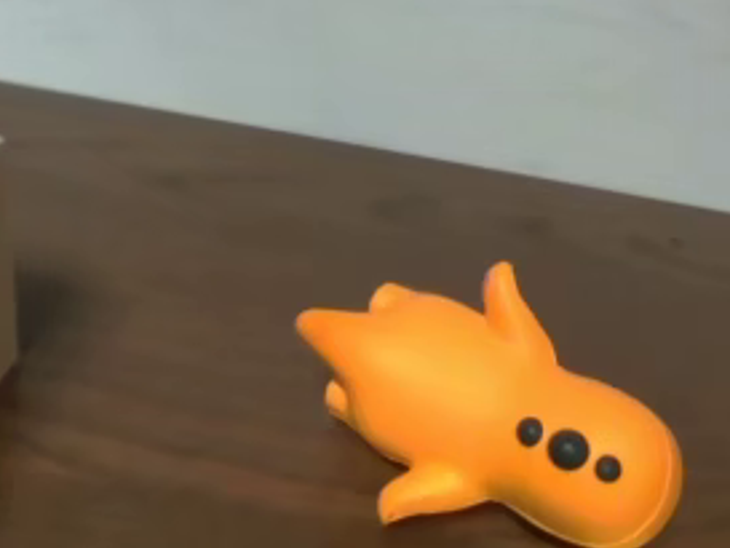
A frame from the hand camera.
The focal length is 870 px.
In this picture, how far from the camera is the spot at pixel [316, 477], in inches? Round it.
13 inches

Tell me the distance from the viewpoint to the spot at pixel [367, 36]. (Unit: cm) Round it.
58 centimetres

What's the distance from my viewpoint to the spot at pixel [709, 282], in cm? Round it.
52 centimetres

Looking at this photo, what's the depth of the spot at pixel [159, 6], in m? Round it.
0.58 metres

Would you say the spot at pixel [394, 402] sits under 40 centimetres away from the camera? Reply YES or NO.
YES

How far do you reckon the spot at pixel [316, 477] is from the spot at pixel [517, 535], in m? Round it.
0.08 metres

